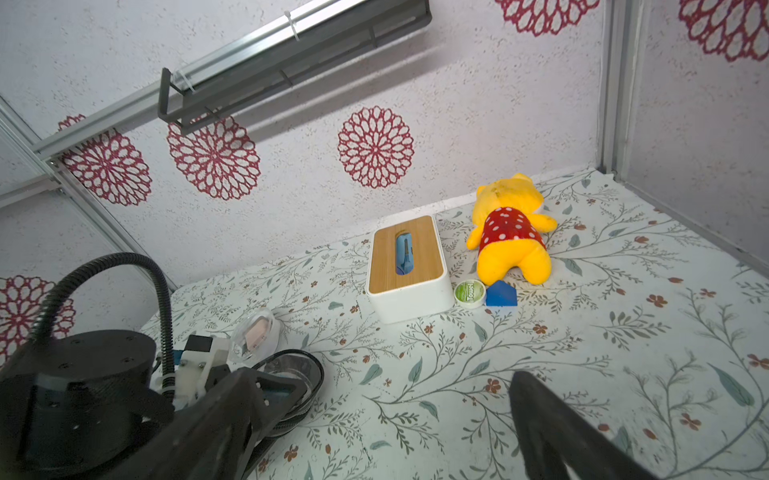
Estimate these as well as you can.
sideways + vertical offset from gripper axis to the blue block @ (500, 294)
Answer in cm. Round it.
Go 17 centimetres right and 16 centimetres down.
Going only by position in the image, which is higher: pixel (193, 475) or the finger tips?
The finger tips are higher in the image.
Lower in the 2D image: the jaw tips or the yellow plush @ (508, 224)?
The jaw tips are lower in the 2D image.
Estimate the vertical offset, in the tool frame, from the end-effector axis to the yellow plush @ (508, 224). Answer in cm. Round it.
It's 8 centimetres down in the gripper's frame.
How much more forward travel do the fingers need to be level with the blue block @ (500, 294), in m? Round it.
0.25 metres or so.
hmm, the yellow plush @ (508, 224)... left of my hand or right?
From what I can see, right.
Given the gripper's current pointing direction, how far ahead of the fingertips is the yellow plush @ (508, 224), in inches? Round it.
Around 12 inches to go.
